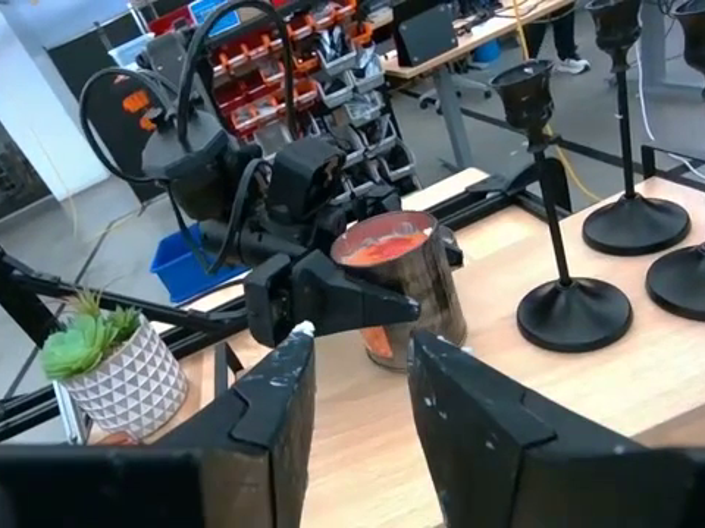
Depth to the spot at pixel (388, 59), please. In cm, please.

In camera coordinates, the spot at pixel (388, 59) has a depth of 244.4 centimetres.

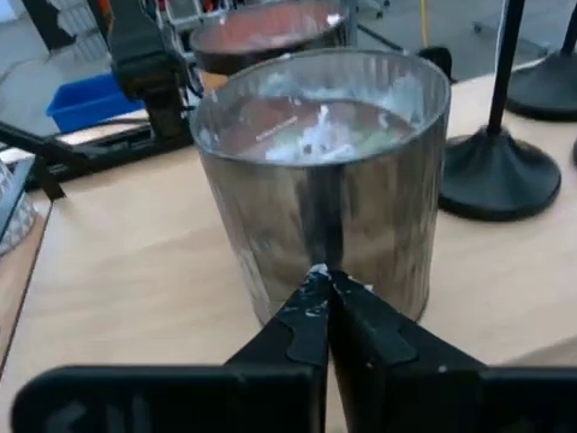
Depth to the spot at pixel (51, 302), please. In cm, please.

In camera coordinates, the spot at pixel (51, 302) has a depth of 19.1 centimetres.

